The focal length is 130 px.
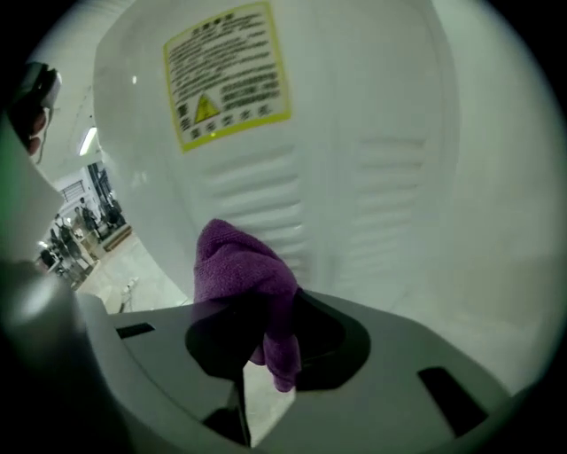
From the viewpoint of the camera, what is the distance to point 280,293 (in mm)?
92

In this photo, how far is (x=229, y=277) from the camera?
8.7 cm

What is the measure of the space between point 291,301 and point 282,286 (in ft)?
0.048

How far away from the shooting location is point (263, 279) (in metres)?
0.091

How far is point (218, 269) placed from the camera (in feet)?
0.297

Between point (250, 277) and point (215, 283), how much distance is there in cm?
2.6

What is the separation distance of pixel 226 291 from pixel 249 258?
0.029 metres

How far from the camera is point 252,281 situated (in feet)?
0.292

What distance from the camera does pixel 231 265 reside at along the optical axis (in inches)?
3.58

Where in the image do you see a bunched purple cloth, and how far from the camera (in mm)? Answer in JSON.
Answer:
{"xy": [239, 266], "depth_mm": 91}

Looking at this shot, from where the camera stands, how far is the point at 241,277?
0.088 meters

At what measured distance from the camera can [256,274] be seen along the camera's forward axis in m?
0.091

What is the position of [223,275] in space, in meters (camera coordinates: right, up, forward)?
(-0.043, -0.037, 0.088)

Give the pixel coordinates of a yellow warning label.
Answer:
(229, 75)

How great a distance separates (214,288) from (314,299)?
0.232ft

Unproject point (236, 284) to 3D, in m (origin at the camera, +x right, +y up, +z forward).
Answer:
(-0.033, -0.042, 0.086)
